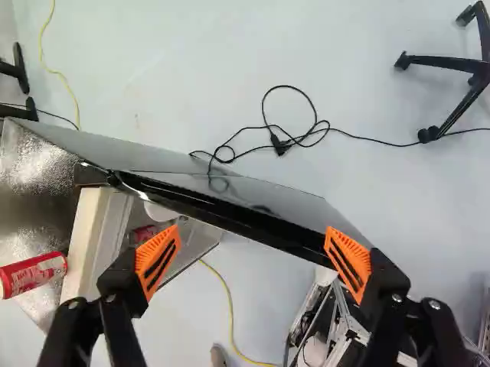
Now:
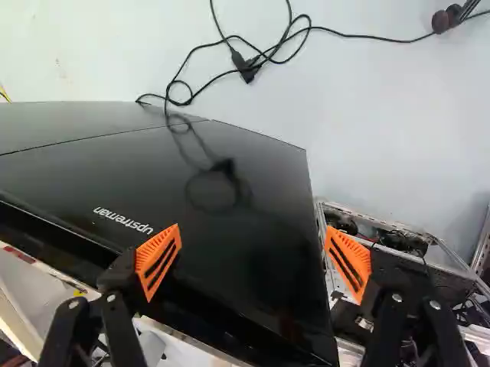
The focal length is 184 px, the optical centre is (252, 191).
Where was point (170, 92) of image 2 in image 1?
[217, 152]
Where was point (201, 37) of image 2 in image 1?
[249, 122]
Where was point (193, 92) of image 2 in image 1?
[235, 155]
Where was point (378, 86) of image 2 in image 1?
[379, 173]
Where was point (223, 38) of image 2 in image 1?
[266, 125]
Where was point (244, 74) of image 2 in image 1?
[278, 149]
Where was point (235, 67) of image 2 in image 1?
[271, 144]
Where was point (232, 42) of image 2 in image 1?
[272, 128]
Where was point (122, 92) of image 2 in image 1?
[180, 145]
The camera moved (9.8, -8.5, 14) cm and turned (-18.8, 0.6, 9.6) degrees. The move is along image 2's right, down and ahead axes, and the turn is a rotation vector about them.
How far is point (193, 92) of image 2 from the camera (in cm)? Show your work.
Same point in image 1: (235, 155)
Lens distortion: small
Without the rotation = (235, 155) rotated by (18.8, -0.6, -9.6) degrees = (219, 90)
Disparity in x = 219 − 193 = 26 px
Pixels from centre = 219 − 252 = -33 px
Depth = (focal length × move right − pixels from centre × move ahead) / disparity = (184 × 9.8 − (-33) × 14) / 26 = (1803.2 − (-462)) / 26 = 2265.2 / 26 = 87.1 cm
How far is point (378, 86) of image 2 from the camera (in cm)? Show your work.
Same point in image 1: (379, 173)
Lens distortion: small
Without the rotation = (379, 173) rotated by (18.8, -0.6, -9.6) degrees = (380, 84)
Disparity in x = 380 − 378 = 2 px, too small to triangulate
Depth by eye ≈ 69.7 cm
